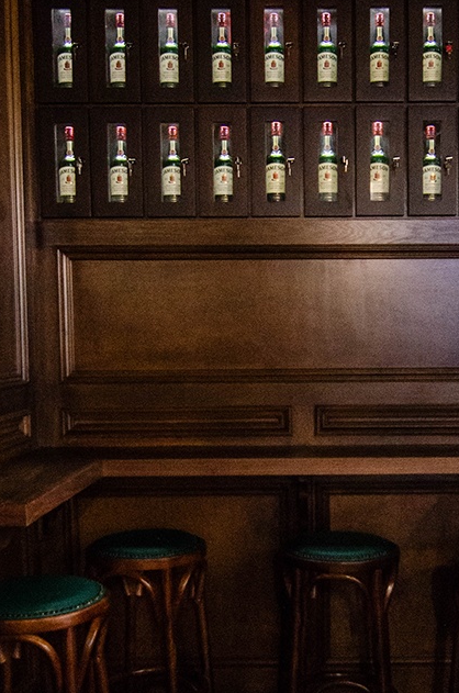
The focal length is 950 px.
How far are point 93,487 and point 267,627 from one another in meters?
0.80

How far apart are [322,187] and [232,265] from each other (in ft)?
1.40

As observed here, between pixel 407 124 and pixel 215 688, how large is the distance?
2.12 m

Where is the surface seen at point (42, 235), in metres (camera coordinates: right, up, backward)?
(-0.66, 0.40, -3.46)

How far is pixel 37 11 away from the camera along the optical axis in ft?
11.2

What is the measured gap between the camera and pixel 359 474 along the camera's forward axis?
128 inches

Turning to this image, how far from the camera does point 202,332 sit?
3.45 meters

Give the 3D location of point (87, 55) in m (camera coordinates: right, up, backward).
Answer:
(-0.50, 1.04, -3.40)

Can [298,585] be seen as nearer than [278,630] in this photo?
Yes

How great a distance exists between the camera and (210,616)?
3.50 m

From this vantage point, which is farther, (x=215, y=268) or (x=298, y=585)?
(x=215, y=268)

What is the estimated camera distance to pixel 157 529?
3.17 metres

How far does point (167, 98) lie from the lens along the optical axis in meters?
3.38

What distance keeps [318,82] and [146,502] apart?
1.62 metres

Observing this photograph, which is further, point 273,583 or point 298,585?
point 273,583

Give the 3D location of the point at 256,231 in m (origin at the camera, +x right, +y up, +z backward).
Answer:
(0.10, 0.41, -3.37)

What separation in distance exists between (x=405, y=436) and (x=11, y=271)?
1.50 m

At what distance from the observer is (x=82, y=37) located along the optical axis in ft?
11.1

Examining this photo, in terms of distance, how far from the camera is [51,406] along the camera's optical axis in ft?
11.5

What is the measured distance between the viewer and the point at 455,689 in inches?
115

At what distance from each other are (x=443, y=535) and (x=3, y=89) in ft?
7.18
